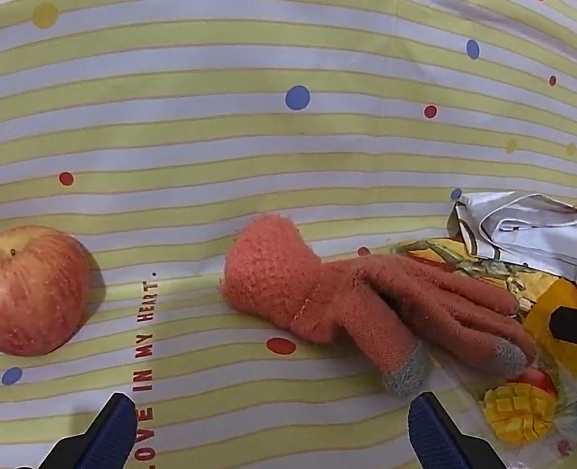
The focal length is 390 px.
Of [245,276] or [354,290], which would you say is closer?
[354,290]

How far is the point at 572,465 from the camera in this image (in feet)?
0.420

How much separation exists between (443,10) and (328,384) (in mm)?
239

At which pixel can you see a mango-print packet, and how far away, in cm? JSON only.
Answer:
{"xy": [518, 412], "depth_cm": 13.8}

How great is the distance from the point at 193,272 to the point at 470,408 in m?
0.187

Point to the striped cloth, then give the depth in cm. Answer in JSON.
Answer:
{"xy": [242, 129], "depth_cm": 21.5}

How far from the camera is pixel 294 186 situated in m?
0.248

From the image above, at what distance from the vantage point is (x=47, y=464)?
6.4 centimetres

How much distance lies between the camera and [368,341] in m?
0.163

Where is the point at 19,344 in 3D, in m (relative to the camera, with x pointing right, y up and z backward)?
(-0.142, -0.053, -0.164)

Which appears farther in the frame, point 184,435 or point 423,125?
point 423,125

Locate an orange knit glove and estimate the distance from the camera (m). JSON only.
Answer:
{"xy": [356, 300], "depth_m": 0.177}

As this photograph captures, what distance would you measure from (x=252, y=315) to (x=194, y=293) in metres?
0.045

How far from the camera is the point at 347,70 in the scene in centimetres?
21.6

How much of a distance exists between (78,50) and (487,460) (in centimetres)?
23.2

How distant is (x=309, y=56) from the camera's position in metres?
0.204

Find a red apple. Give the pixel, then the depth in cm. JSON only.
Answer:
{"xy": [23, 290], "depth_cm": 16.0}

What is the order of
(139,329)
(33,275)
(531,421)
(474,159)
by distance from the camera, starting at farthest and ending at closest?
(474,159)
(139,329)
(33,275)
(531,421)

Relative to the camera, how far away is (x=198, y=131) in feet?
0.680

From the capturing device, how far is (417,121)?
249mm

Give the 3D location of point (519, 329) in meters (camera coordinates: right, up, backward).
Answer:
(0.120, -0.044, -0.173)
